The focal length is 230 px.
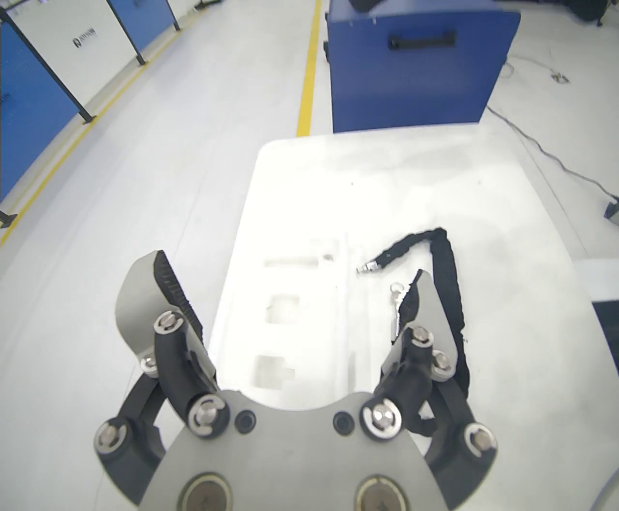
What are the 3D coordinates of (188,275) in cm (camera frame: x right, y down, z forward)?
(-55.9, 8.2, 119.9)

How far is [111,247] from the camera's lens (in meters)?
1.394

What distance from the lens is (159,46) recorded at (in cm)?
343.1

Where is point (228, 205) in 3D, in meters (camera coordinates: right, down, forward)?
(-0.411, -0.330, 1.403)

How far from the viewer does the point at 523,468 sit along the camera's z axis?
0.236 m

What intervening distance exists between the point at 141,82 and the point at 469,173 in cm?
387.9

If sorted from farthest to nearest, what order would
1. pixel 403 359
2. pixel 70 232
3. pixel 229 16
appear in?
pixel 229 16 > pixel 70 232 > pixel 403 359

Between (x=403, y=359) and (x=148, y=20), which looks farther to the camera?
(x=148, y=20)

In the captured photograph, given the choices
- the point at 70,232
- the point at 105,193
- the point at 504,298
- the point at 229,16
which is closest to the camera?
the point at 504,298

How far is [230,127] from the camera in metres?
1.822

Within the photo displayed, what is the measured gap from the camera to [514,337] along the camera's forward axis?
31.2cm

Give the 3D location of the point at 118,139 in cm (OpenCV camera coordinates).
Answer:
(-170.1, -115.5, 211.2)

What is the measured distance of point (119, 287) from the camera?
1232mm

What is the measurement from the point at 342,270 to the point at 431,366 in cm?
29.9

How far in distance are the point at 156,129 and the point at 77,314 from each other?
1.714m

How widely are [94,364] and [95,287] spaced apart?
447mm

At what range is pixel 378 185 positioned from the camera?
0.497 meters

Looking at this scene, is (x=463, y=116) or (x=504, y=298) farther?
(x=463, y=116)

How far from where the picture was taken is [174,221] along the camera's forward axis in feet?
4.620

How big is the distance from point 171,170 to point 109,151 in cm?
92.8

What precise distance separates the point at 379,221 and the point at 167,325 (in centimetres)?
43.5

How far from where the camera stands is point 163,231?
4.552ft

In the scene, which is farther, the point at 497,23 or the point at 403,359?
the point at 497,23
